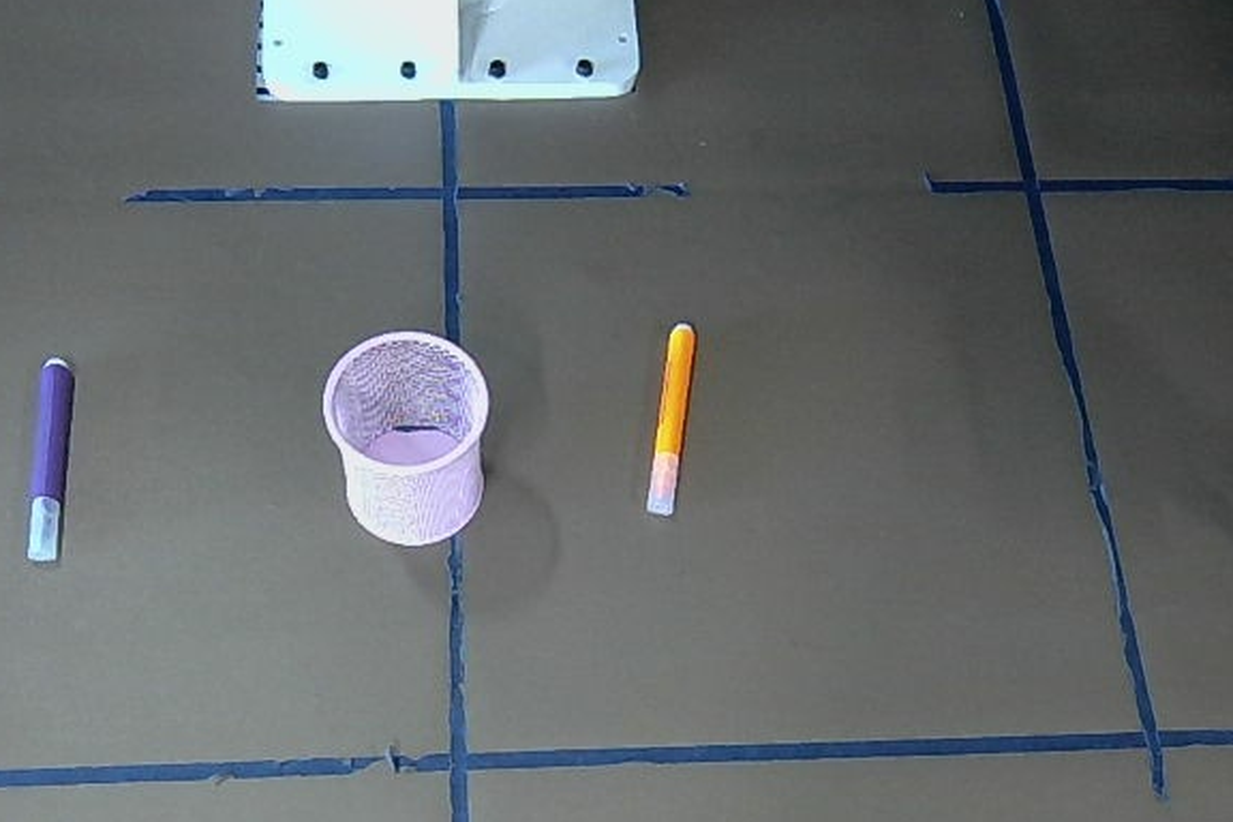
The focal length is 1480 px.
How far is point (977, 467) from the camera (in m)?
0.93
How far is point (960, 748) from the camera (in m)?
0.85
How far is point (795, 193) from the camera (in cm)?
101.2
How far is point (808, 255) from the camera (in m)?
0.99
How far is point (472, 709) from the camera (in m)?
0.85
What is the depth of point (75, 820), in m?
0.81
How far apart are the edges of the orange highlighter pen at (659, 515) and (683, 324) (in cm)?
13.1
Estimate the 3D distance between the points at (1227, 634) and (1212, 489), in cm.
9.9
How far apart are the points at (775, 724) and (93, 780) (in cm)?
38.6
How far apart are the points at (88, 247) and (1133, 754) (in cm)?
72.2
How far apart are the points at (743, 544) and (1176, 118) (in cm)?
47.8
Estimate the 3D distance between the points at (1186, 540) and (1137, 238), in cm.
23.0
